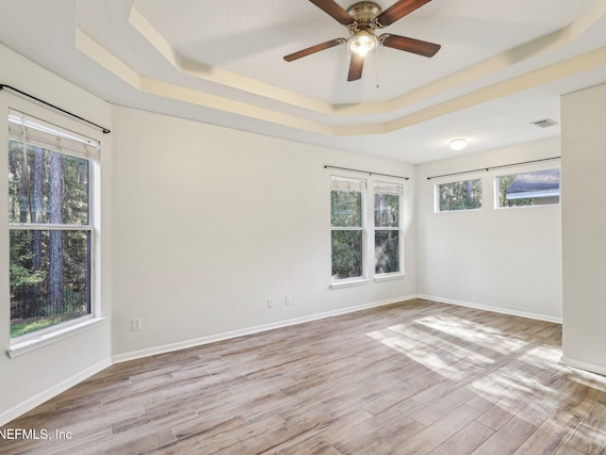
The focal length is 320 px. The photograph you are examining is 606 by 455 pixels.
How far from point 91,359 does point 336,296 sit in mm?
3264

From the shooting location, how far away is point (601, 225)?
2941mm

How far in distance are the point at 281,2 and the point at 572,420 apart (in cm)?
346

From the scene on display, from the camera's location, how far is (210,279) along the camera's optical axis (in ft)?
12.3

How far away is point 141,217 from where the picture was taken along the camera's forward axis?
130 inches

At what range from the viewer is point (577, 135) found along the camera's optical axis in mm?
3063

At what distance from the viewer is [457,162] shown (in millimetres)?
5631

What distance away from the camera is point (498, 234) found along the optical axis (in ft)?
16.9

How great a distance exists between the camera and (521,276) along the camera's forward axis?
4.89m

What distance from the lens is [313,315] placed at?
15.4 feet

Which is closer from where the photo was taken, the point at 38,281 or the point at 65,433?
the point at 65,433

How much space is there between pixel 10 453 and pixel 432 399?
283 cm

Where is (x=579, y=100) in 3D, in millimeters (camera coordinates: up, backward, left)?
(1197, -3065, -2609)

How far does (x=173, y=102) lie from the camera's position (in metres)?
3.17

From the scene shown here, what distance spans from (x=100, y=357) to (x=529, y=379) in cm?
390

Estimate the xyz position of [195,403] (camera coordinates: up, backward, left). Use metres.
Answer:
(-1.35, -2.42, 0.83)

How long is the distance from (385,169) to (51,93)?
477cm

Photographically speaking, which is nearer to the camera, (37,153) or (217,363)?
(37,153)

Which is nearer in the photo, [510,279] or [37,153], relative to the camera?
[37,153]

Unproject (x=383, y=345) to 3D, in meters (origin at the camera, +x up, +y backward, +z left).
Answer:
(-1.35, -3.64, -0.92)

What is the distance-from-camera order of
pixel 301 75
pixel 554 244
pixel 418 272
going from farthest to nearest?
pixel 418 272 → pixel 554 244 → pixel 301 75

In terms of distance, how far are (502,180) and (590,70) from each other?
2.68 m

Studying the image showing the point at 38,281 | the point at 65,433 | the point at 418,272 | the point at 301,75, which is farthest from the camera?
the point at 418,272
